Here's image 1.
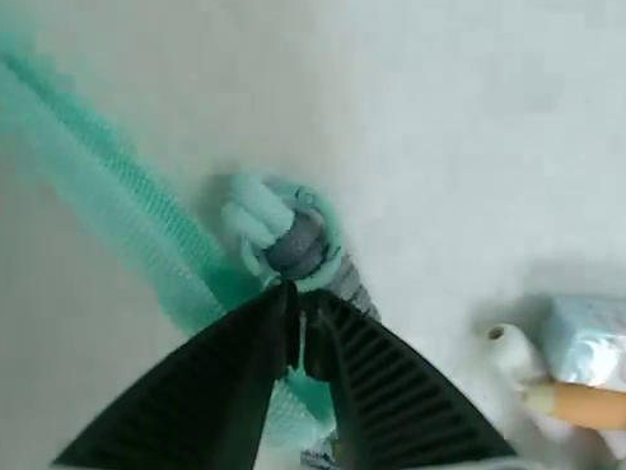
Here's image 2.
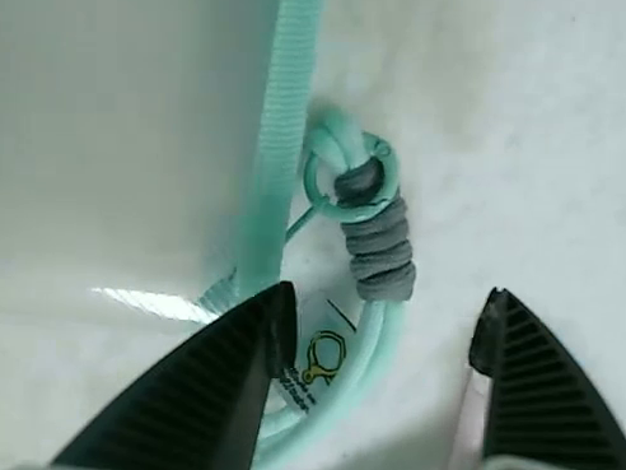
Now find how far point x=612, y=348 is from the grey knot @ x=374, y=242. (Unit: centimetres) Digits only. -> 9.4
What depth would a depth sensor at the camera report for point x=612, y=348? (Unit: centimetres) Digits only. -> 18.2
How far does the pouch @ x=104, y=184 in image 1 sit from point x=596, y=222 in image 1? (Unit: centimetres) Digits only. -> 11.5
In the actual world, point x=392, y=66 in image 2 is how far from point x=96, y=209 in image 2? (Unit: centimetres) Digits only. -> 8.4
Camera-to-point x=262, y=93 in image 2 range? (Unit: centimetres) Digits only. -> 14.5
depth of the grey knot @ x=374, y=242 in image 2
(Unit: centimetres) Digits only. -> 14.8
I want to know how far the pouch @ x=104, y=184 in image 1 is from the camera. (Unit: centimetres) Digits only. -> 13.2
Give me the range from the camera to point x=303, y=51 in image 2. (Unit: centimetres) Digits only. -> 13.6
